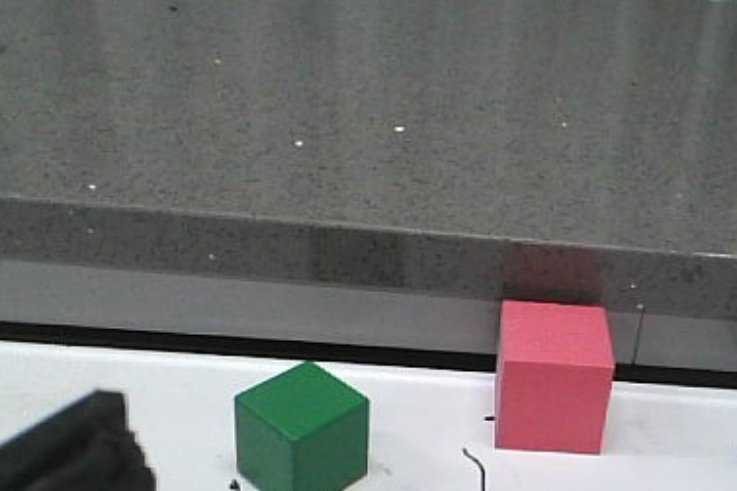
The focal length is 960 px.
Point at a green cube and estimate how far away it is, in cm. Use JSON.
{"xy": [300, 419], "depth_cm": 45.9}
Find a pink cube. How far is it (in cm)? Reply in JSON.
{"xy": [556, 360], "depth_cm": 50.0}
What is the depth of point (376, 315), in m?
0.57
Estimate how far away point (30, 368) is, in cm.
55.1
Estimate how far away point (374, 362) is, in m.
0.59
